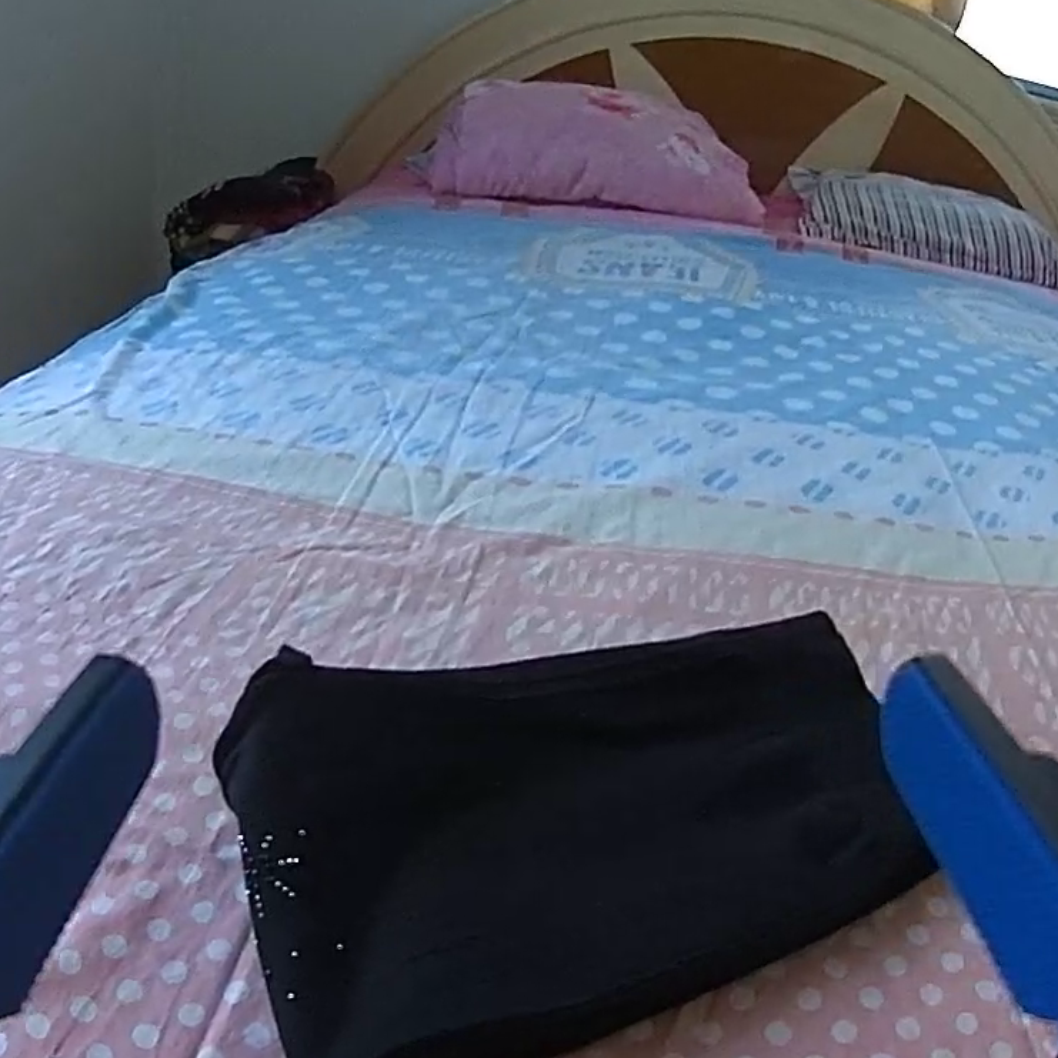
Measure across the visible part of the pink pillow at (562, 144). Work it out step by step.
Physical size ≈ 57.0 cm
Edges: (440, 132), (743, 162)
Apparent size = √((743 - 440)² + (162 - 132)²) = 304 px
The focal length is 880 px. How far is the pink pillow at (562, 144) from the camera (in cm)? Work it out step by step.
Depth = focal length × physical size / apparent size = 880 × 57.0 / 304 = 165.0 cm
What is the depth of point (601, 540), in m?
0.54
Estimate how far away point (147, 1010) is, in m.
0.23
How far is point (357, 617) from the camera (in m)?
0.45
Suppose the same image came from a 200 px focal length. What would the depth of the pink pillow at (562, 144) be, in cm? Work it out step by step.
Depth = focal length × physical size / apparent size = 200 × 57.0 / 304 = 37.5 cm
